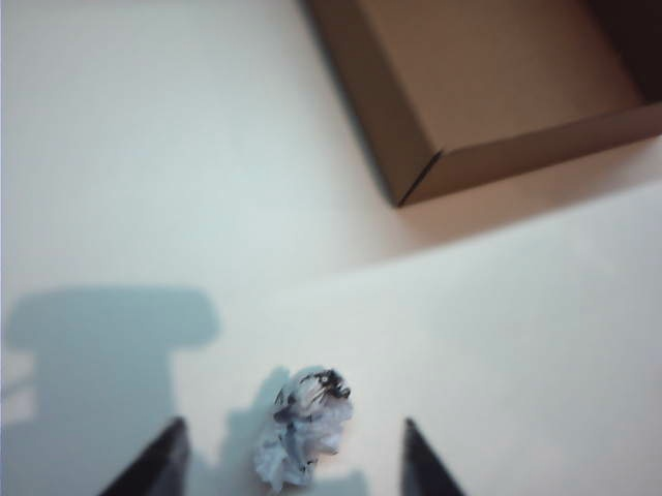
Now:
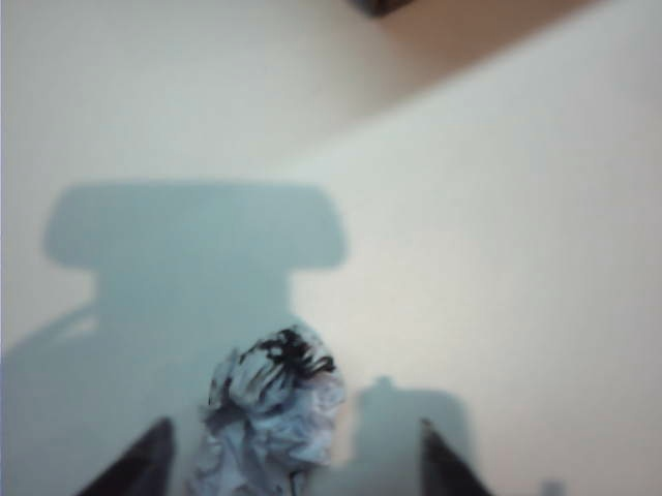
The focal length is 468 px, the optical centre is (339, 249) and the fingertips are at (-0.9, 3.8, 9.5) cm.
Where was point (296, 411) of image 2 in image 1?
[324, 419]
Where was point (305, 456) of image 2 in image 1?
[329, 443]
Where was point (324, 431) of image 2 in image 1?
[338, 433]
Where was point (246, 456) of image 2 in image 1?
[288, 443]
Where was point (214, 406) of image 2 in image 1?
[283, 405]
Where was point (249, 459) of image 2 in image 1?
[289, 445]
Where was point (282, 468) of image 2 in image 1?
[308, 454]
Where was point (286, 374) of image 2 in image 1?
[323, 395]
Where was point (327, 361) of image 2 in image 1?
[348, 391]
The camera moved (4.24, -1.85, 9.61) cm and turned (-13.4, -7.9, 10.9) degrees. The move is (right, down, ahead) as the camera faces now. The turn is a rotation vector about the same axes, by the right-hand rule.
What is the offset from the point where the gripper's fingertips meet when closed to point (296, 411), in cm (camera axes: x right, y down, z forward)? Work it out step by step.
Match in image 1: (324, 419)
Lens distortion: small
Corrected for the turn = (324, 419) rotated by (13.4, 7.9, -10.9) degrees = (409, 298)
Parallax in x = 409 - 296 = 113 px
Pixels from centre = 409 - 339 = 70 px
Depth = (focal length * move right - pixels from centre * move ahead) / parallax = (468 * 4.24 - 70 * 9.61) / 113 = (1984.32 - 672.7) / 113 = 1311.62 / 113 = 11.6 cm
Right of the camera = (x - centre x) * depth / focal length = (296 - 339) * 11.6 / 468 = -1.1 cm
Down from the camera = (y - centre y) * depth / focal length = (411 - 249) * 11.6 / 468 = 4.0 cm
Offset = (right, down, depth) - fingertips = (-1.1, 4.0, 11.6) - (-0.9, 3.8, 9.5) = (-0.2, 0.2, 2.1) cm
Between the fingers? no
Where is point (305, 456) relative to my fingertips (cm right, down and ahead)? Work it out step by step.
Match in image 1: (329, 443)
Lens distortion: small
Corrected for the turn = (329, 443) rotated by (13.4, 7.9, -10.9) degrees = (417, 318)
Parallax in y = 318 - 456 = -138 px
Pixels from centre = 318 - 249 = 69 px
Depth = (focal length * move down - pixels from centre * move ahead) / parallax = (468 * (-1.85) - 69 * 9.61) / (-138) = (-865.8 - 663.09) / (-138) = -1528.89 / (-138) = 11.1 cm
Right of the camera = (x - centre x) * depth / focal length = (305 - 339) * 11.1 / 468 = -0.8 cm
Down from the camera = (y - centre y) * depth / focal length = (456 - 249) * 11.1 / 468 = 4.9 cm
Offset = (right, down, depth) - fingertips = (-0.8, 4.9, 11.1) - (-0.9, 3.8, 9.5) = (0.1, 1.1, 1.6) cm
Between the fingers? maybe
